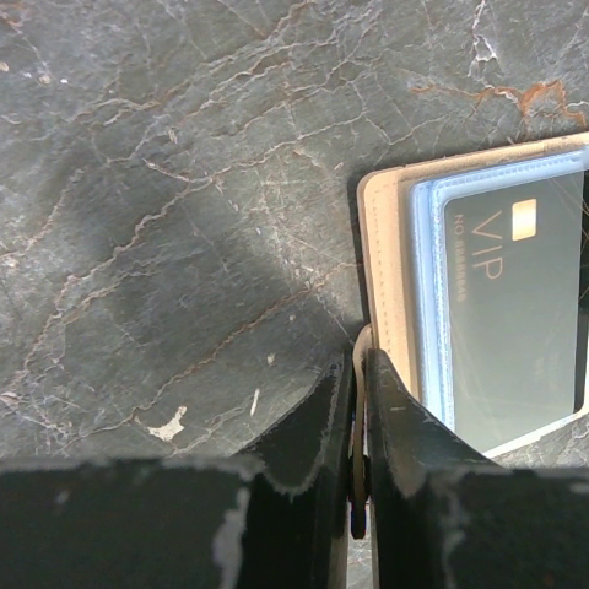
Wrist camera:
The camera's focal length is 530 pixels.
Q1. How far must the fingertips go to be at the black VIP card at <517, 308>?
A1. Estimated at 54 millimeters.

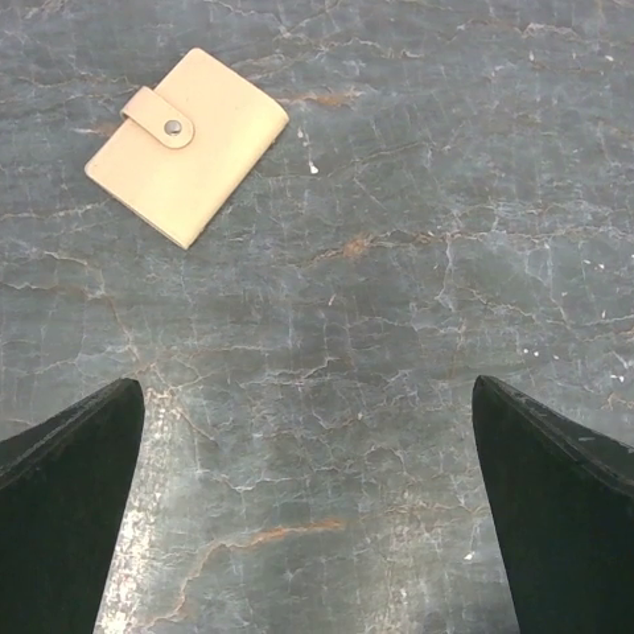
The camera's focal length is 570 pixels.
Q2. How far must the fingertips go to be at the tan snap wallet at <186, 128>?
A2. Estimated at 237 millimeters.

